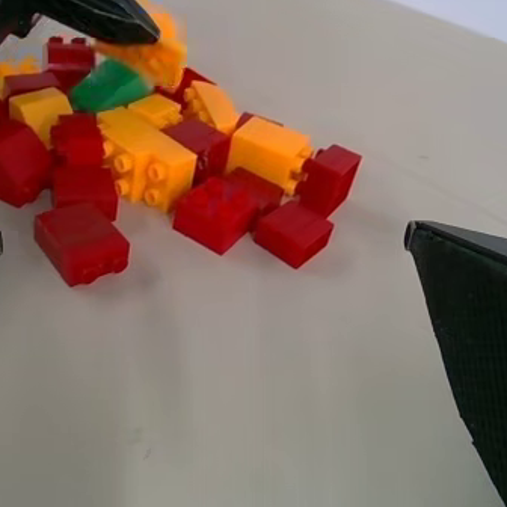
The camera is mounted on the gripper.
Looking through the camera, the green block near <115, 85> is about 35.1 centimetres away.
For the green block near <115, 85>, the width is 4.2 centimetres.
